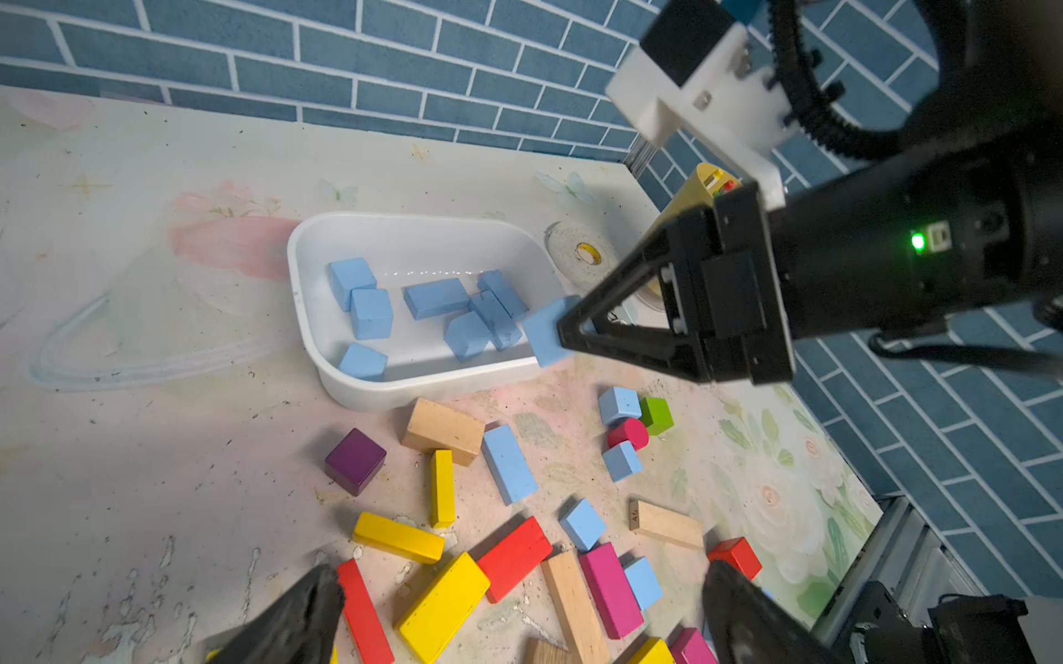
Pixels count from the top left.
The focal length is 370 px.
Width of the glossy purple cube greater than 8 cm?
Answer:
no
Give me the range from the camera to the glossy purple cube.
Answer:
25.8 cm
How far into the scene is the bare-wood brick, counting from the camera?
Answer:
29.5 cm
